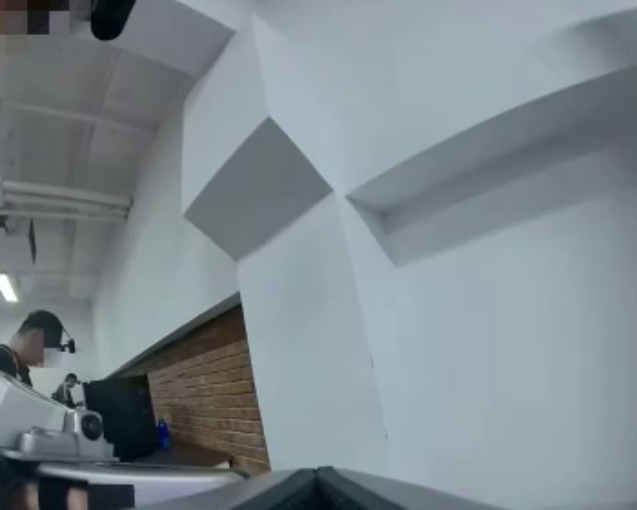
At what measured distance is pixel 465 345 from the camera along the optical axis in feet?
1.72

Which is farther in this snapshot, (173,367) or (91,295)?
(91,295)

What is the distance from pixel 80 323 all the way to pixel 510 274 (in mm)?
5376

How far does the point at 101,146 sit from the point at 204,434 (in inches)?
91.67

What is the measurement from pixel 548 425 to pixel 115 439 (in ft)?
5.97

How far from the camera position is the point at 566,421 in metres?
0.35

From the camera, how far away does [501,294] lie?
49.9 cm

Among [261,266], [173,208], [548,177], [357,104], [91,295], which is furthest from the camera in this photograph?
[91,295]

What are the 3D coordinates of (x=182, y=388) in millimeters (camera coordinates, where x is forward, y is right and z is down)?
(1466, -864, 795)

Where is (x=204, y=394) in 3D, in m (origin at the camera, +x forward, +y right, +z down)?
(1.276, -0.624, 0.720)

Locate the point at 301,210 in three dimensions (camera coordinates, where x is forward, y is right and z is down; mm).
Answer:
(650, -39, -103)

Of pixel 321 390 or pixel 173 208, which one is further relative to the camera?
pixel 173 208

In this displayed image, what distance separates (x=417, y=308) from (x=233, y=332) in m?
0.83

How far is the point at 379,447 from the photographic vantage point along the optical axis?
1.361 feet

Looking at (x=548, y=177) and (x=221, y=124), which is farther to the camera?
(x=221, y=124)

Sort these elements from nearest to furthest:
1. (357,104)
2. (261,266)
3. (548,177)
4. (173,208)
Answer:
1. (548,177)
2. (357,104)
3. (261,266)
4. (173,208)

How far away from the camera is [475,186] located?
571 mm

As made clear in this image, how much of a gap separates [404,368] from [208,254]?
0.86 m

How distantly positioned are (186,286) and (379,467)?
110.0 centimetres

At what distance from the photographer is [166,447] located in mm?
1247

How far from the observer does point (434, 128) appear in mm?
498

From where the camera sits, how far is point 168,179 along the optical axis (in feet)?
5.18

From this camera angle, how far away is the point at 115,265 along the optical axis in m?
2.46
